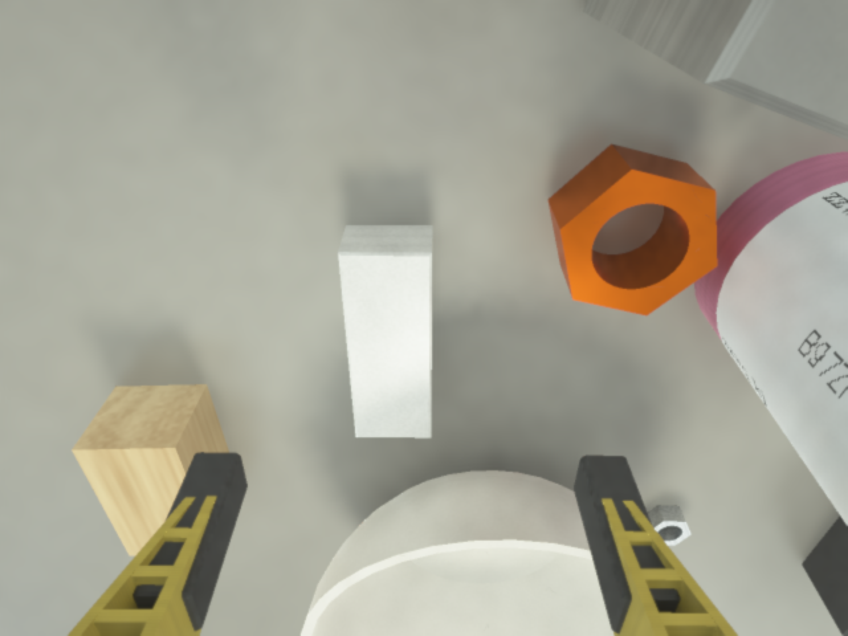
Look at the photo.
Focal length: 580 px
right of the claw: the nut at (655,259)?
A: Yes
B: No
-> A: Yes
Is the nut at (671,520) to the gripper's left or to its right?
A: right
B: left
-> A: right
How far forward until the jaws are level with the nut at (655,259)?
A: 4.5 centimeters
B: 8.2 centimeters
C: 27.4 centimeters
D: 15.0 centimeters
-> A: 4.5 centimeters
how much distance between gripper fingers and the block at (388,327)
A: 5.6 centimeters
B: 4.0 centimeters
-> B: 4.0 centimeters
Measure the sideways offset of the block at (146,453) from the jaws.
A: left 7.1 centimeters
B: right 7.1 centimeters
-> A: left 7.1 centimeters
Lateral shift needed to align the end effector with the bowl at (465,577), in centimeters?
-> Right 1.8 centimeters
